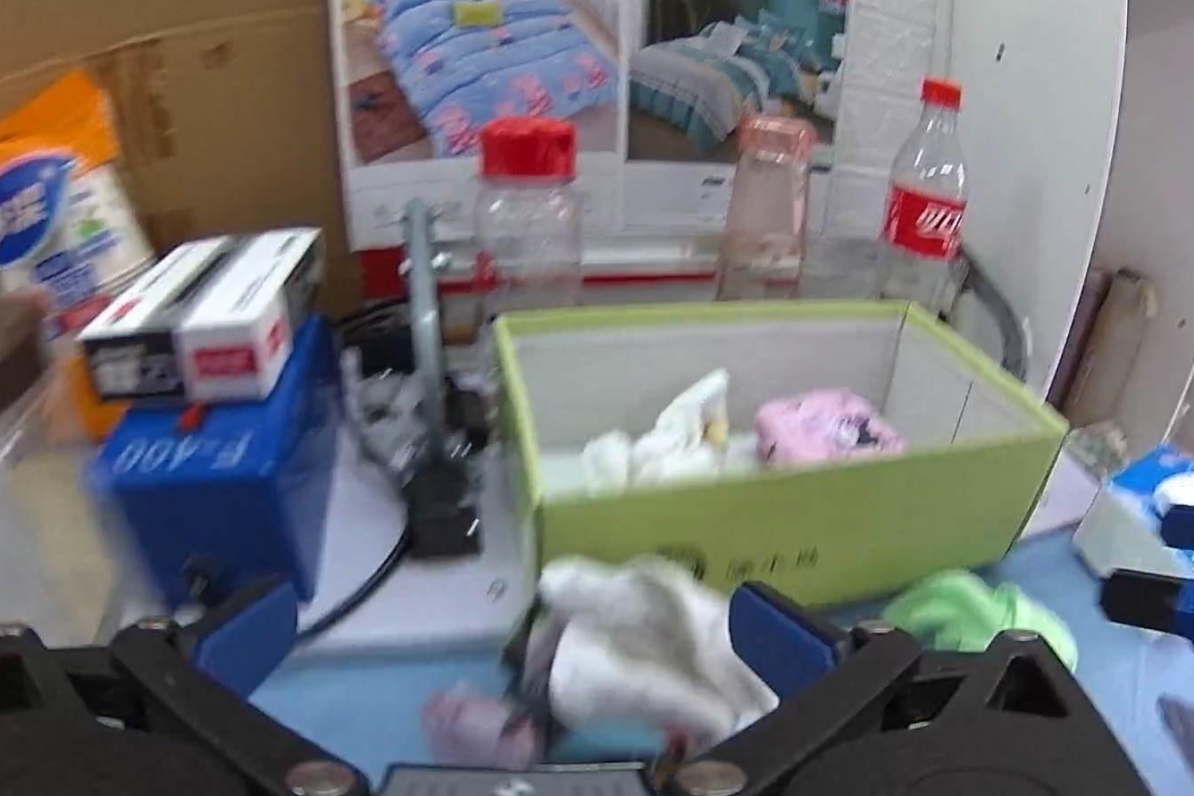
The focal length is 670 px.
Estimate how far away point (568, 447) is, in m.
0.40
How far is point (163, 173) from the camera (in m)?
0.42
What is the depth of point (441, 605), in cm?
30.2
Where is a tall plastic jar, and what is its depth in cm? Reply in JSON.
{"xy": [525, 222], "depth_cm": 35.9}
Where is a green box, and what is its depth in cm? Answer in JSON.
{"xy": [838, 532], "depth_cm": 26.1}
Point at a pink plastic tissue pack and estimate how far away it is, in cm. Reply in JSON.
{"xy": [822, 423], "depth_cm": 36.1}
